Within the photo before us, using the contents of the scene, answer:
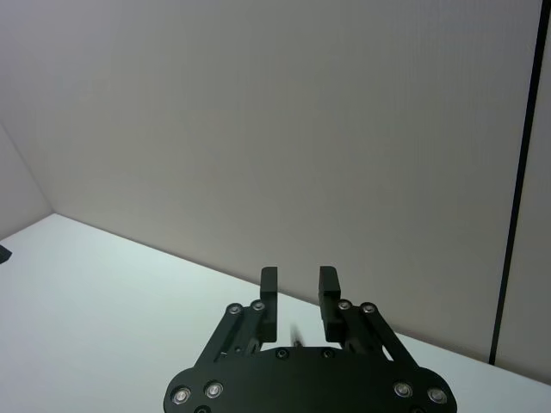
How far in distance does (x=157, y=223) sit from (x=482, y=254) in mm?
474

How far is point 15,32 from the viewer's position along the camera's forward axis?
1.686 ft

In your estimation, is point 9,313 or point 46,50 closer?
point 46,50

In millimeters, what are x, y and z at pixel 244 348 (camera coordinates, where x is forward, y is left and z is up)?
(135, 13, -57)

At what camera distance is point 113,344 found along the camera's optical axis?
0.436 meters

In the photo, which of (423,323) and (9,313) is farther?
(9,313)

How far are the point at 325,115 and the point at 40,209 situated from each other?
0.847m

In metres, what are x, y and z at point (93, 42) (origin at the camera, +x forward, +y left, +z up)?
(0.417, 0.229, 0.204)

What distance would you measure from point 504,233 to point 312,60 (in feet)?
0.656

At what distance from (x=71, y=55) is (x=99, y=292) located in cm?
35.5

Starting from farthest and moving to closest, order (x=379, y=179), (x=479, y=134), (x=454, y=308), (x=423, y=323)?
(x=423, y=323) > (x=454, y=308) > (x=379, y=179) > (x=479, y=134)

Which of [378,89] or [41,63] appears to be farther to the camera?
[41,63]

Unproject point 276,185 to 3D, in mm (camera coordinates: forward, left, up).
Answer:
(366, 0, 23)

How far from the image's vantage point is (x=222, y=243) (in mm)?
487

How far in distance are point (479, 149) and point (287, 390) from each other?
211 mm

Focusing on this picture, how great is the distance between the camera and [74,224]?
0.776 m

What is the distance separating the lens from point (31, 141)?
28.21 inches

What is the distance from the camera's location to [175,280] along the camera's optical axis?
0.531 meters

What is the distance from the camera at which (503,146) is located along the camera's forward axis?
22.5cm

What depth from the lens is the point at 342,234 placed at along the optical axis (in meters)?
0.348

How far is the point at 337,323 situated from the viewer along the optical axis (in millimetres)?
144

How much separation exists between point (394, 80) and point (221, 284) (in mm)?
369

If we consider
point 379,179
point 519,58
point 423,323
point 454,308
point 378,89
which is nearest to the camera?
point 519,58
